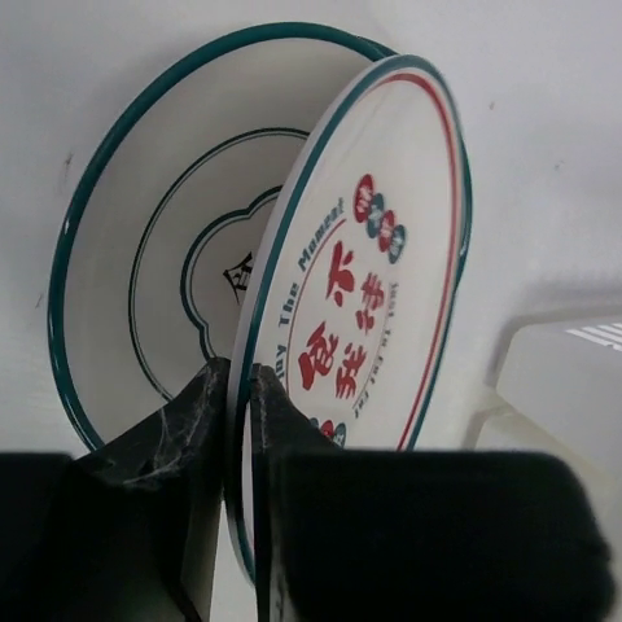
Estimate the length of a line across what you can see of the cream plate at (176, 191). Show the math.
Physical span ≈ 18.7 cm
Opposite edges: (74, 423), (282, 23)
Span in pixels = sqrt((282 - 74)^2 + (423 - 23)^2) = 451 px
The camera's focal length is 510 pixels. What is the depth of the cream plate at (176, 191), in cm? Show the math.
Depth = focal length * physical span / span in pixels = 510 * 18.7 / 451 = 21.1 cm
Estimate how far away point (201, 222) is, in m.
0.21
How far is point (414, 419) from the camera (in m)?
0.28
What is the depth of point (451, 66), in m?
0.25
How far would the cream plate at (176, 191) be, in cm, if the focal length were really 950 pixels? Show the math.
Depth = focal length * physical span / span in pixels = 950 * 18.7 / 451 = 39.4 cm
